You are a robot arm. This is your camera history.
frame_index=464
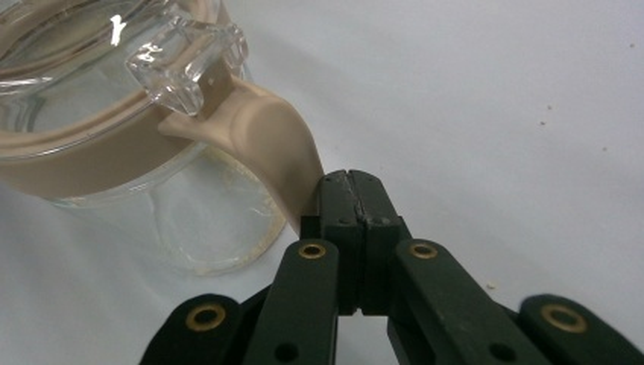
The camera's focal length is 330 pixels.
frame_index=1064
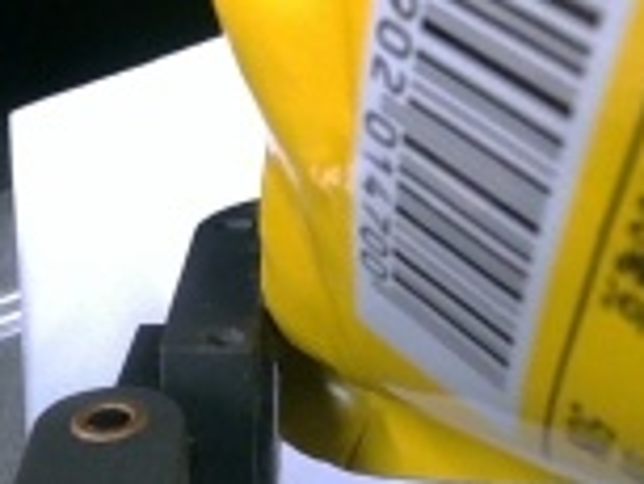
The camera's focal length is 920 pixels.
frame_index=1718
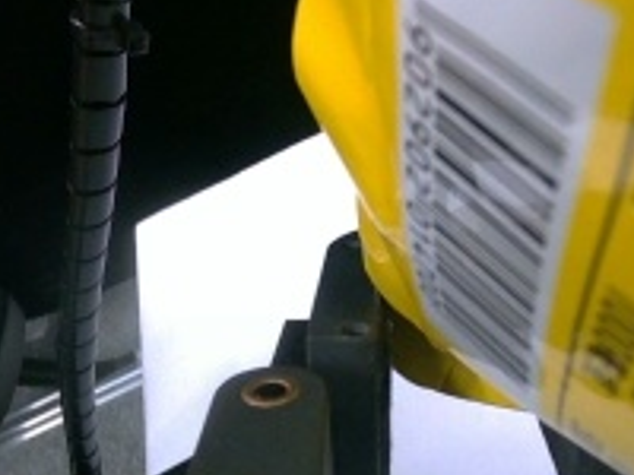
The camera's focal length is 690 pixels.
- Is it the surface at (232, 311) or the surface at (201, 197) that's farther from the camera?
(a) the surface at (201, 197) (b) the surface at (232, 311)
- (a)
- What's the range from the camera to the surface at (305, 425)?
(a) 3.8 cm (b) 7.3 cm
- (b)
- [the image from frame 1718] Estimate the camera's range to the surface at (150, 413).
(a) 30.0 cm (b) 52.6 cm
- (a)
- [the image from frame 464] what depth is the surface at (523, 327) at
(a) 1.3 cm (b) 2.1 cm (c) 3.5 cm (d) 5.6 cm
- (d)
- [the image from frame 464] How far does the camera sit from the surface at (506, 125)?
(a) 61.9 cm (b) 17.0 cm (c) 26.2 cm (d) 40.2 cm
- (b)
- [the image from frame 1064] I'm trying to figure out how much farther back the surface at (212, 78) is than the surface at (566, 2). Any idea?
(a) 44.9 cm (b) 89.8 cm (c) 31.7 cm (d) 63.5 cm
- (c)
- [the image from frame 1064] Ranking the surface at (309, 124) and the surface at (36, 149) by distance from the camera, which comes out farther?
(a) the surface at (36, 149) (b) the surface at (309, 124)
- (a)
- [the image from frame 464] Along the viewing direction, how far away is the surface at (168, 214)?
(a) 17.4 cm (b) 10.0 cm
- (a)
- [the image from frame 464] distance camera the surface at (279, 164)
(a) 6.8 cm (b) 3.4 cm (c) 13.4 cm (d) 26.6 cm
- (a)
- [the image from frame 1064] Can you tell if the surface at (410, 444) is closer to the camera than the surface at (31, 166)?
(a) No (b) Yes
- (b)
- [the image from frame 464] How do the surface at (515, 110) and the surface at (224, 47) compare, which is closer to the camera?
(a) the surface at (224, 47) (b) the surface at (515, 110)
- (a)
